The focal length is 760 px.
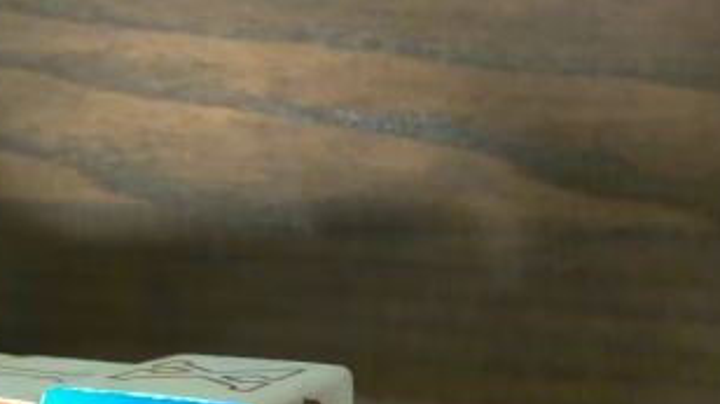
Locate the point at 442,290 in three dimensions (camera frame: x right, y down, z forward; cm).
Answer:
(1.5, 1.6, 13.5)

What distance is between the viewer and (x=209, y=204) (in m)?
0.147

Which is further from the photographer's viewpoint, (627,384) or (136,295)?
(136,295)

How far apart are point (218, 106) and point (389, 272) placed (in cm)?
4.7

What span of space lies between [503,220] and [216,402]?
69 millimetres

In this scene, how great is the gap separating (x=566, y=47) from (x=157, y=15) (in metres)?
0.080

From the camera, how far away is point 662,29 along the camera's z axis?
0.133 metres

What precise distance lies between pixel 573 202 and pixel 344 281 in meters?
0.043

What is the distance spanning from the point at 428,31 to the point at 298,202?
4.0cm

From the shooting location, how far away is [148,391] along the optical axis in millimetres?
86

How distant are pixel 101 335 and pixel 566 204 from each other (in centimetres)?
9.2

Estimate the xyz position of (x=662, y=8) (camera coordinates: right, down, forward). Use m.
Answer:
(0.052, -0.033, 0.133)

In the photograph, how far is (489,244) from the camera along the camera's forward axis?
5.28 inches

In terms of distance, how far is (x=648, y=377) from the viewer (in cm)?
12.5

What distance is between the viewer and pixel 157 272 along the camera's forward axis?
14.7cm

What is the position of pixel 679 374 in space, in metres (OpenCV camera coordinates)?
(0.052, 0.028, 0.124)

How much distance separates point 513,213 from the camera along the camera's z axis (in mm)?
134

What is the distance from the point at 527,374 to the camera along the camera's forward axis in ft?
0.425

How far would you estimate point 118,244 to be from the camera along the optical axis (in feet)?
0.492
